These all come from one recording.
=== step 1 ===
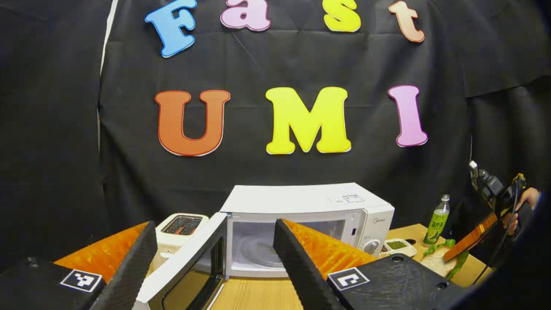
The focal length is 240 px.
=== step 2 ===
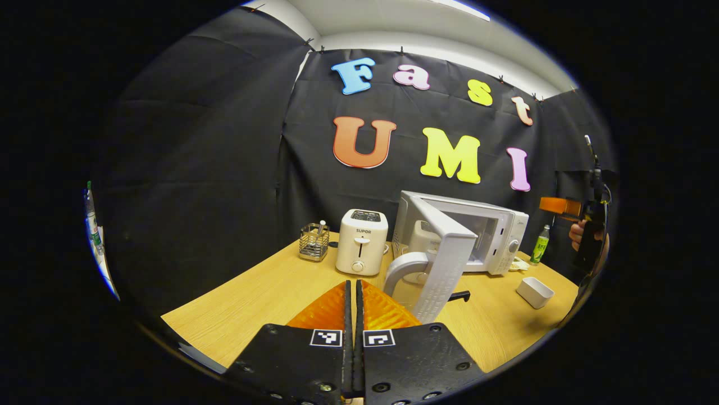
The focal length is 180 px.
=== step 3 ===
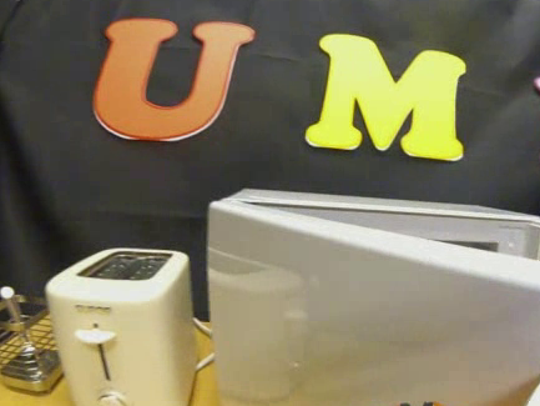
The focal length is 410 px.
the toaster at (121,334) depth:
13 in
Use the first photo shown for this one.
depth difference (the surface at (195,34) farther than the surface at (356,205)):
13 in
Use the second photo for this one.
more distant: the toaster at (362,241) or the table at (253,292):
the toaster
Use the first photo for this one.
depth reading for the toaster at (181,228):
21 in
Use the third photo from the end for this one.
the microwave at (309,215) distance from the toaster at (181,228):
12 in
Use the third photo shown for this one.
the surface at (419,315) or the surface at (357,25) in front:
the surface at (419,315)
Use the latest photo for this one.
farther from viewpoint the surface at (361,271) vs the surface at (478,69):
the surface at (478,69)
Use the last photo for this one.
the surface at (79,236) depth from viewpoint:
29 in
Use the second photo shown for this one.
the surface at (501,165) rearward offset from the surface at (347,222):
11 in
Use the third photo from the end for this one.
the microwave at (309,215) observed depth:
19 in
